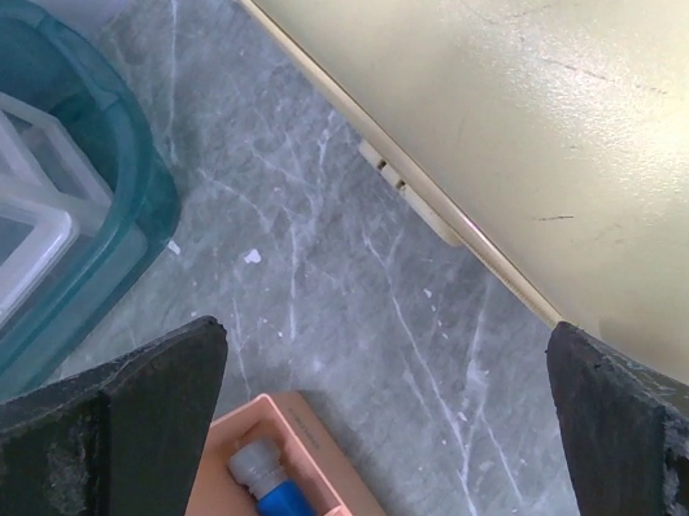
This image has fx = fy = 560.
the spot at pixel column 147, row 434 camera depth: 11.0 centimetres
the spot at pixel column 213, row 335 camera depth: 14.6 centimetres
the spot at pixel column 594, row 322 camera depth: 13.6 centimetres
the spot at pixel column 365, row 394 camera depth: 37.4 centimetres
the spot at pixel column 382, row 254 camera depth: 38.7 centimetres
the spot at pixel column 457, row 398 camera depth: 35.1 centimetres
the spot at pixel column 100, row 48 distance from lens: 51.7 centimetres
